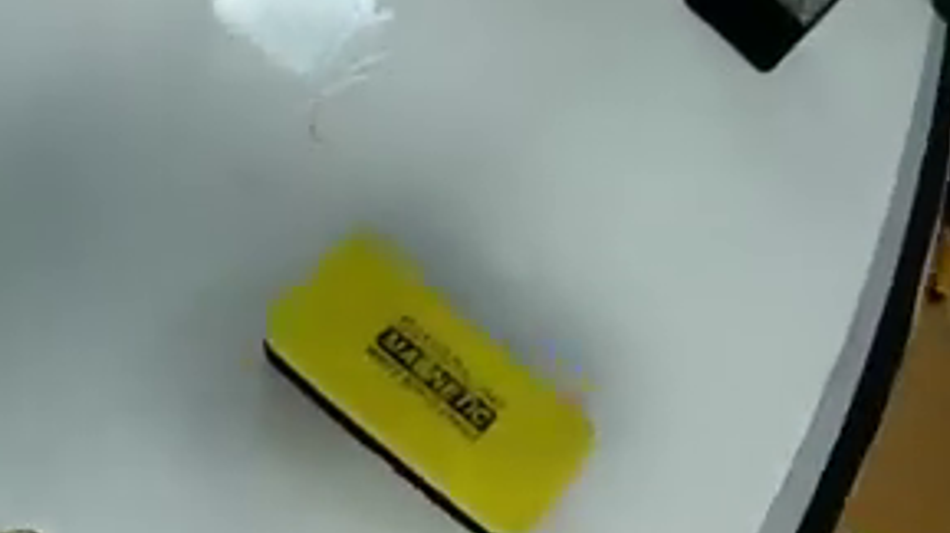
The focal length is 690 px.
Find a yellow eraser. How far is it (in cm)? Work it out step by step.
Pixel: (419, 383)
Edge pixels: (305, 282), (558, 498)
Size in pixels = sqrt((558 - 305)**2 + (498 - 282)**2) = 333 px
Physical size ~ 10.8 cm
Depth = focal length * physical size / size in pixels = 690 * 10.8 / 333 = 22.4 cm
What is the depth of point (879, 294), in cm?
32.1
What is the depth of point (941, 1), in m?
0.518
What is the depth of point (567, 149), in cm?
30.7
